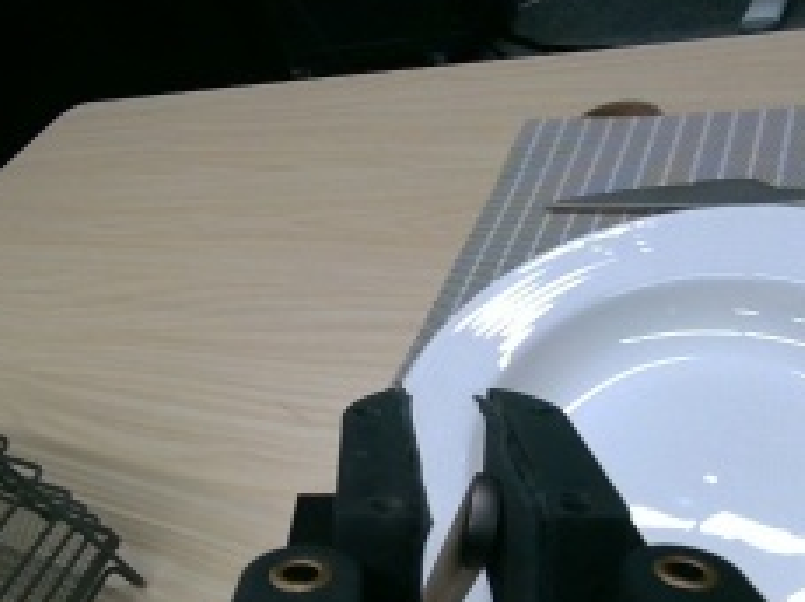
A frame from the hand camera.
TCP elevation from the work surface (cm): 15
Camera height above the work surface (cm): 24
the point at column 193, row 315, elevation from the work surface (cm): 0
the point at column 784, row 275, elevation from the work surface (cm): 3
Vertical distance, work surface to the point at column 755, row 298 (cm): 2
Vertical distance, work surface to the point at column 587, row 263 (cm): 3
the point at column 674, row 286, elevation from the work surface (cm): 3
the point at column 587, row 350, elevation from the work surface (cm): 2
